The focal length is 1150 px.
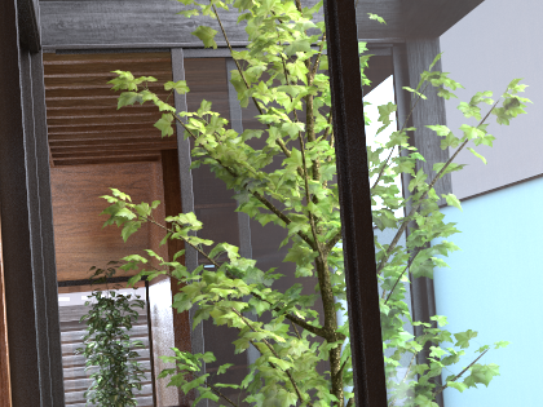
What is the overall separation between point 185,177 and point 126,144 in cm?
290

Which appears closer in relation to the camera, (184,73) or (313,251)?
(313,251)

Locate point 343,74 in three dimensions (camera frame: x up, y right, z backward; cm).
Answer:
(31, 17, -275)

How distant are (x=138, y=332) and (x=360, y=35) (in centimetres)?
846

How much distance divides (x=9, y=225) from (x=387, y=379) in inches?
36.5

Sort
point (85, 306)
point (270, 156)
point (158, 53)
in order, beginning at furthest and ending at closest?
point (85, 306)
point (158, 53)
point (270, 156)

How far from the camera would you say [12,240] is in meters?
2.63

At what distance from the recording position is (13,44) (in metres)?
2.67

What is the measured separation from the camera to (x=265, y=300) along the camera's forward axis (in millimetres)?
3908

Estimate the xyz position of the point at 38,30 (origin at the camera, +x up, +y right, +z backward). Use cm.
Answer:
(64, -85, -440)

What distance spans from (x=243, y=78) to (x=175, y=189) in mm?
4478

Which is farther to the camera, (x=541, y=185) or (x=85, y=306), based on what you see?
(x=85, y=306)

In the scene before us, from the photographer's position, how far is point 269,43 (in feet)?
10.7

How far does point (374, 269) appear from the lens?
271 centimetres

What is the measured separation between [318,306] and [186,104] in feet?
3.28

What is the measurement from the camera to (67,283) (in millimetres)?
10889

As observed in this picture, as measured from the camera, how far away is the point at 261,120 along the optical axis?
368cm

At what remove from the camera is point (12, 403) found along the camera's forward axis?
260cm

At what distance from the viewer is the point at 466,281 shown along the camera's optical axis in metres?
2.76

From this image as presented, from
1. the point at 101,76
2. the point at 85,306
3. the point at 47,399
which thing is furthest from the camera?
the point at 85,306

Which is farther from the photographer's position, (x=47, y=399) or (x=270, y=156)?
(x=47, y=399)

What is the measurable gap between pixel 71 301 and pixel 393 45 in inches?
334

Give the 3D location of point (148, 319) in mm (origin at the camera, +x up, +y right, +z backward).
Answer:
(-1090, -1139, -10949)
